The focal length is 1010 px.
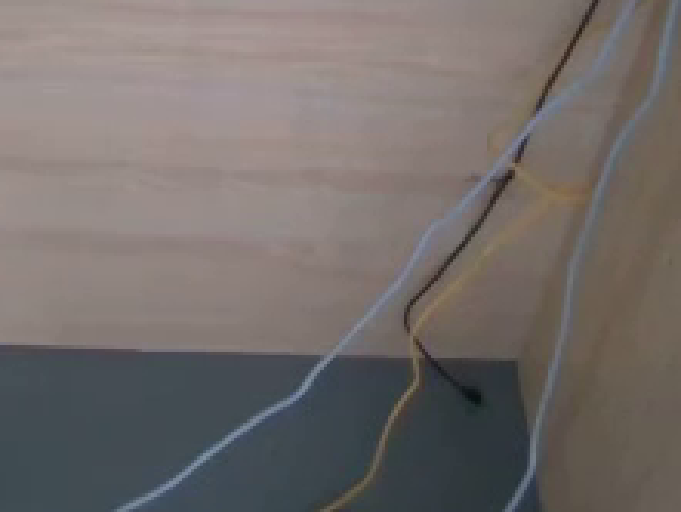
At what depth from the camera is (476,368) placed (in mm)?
1292

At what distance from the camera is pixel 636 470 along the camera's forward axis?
3.178 feet

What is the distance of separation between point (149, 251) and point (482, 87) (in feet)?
1.38

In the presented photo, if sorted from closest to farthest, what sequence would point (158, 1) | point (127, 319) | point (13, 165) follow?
point (158, 1)
point (13, 165)
point (127, 319)

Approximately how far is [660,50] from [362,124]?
29.1 cm

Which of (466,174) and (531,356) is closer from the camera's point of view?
(466,174)

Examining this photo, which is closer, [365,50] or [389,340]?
[365,50]

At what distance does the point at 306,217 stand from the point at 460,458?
352 millimetres

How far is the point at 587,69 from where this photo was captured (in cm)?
96.7

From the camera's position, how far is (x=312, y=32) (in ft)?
3.05

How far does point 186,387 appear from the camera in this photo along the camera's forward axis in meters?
1.23

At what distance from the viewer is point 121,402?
3.972ft

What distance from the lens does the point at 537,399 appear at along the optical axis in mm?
1238

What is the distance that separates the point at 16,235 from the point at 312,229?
1.084 feet

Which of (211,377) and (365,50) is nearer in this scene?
(365,50)

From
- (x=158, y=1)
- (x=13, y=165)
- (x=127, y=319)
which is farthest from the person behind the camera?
(x=127, y=319)

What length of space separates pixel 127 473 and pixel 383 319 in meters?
0.35

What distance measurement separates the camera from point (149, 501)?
1.15m

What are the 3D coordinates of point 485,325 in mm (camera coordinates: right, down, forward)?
(176, 85, 1266)

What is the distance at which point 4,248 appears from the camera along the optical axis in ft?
3.71

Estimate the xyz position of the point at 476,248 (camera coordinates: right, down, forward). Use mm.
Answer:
(152, -9, 1159)

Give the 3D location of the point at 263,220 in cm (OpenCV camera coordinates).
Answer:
(-8.6, -3.9, 111.3)

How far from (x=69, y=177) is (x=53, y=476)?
350 millimetres
